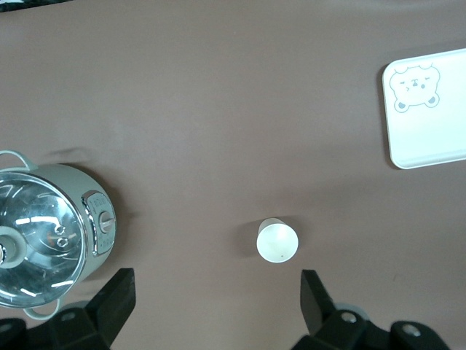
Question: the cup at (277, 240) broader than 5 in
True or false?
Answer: false

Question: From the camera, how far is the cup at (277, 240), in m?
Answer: 0.530 m

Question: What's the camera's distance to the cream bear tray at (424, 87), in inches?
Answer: 22.6 in

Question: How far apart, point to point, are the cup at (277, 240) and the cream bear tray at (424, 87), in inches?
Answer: 17.1 in

